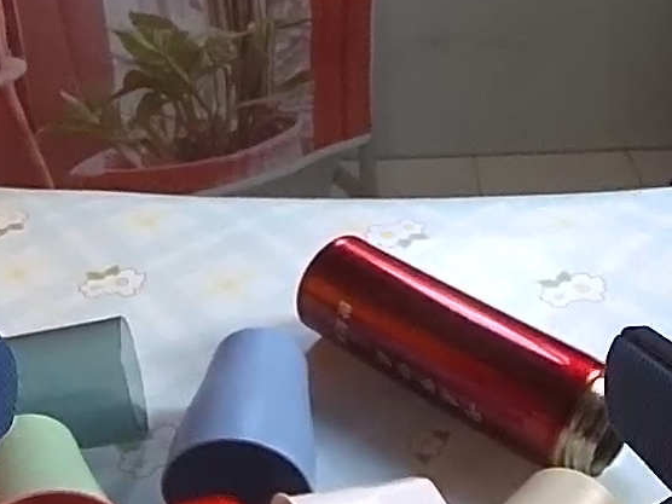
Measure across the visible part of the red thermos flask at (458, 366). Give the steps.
Real size ≈ 5.4 cm
Edges: (440, 403), (489, 306)
Size in pixels = √((489 − 440)² + (403 − 306)²) = 109 px
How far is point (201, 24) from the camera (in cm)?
111.0
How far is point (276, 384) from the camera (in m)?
0.401
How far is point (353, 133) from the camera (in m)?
1.289
